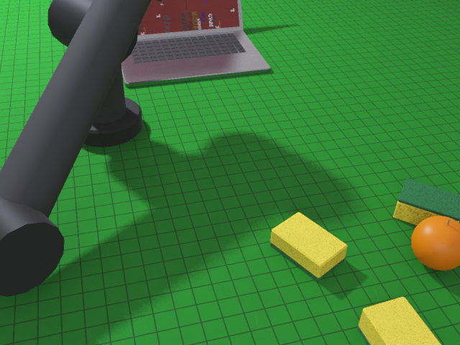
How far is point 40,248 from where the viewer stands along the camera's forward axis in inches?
24.36

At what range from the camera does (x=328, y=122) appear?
3.344 ft

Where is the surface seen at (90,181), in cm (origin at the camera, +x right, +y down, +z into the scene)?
(-22.9, 1.5, 85.5)

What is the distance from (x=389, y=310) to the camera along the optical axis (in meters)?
0.62

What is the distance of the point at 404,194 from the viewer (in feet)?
2.60

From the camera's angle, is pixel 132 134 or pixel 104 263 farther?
pixel 132 134

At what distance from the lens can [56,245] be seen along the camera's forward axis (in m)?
0.64

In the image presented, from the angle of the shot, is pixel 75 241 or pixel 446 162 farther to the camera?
pixel 446 162

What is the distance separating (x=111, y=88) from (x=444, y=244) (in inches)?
22.91

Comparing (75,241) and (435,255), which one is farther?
(75,241)

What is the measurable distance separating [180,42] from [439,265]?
823mm

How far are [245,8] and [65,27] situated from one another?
763 millimetres

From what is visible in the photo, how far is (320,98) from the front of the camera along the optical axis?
1.09 m

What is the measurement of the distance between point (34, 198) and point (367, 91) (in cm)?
75.2

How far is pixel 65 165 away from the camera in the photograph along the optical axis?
678 mm

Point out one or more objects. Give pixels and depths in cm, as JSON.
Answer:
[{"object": "laptop", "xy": [191, 44], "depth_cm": 125.5}]

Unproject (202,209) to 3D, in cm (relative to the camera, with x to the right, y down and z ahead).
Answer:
(-4.3, 5.7, 80.9)

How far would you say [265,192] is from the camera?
0.85 meters
